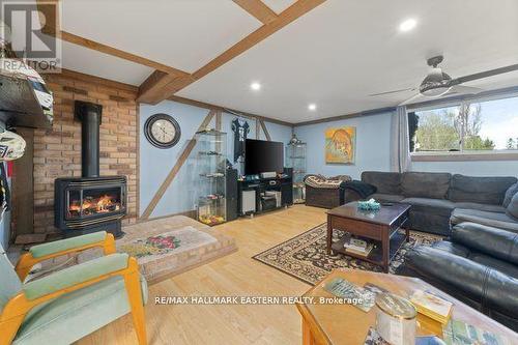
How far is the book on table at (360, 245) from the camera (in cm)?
229.1
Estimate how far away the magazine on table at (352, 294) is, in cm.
102.4
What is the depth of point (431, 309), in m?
0.89
